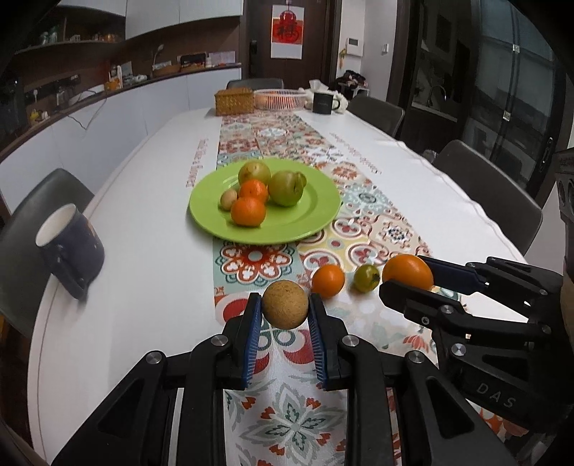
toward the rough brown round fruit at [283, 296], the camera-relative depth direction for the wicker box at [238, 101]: closer
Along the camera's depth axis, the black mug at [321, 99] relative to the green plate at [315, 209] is farther.
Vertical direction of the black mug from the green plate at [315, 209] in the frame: up
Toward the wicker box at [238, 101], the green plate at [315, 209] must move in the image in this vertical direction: up.
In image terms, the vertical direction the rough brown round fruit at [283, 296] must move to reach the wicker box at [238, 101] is up.
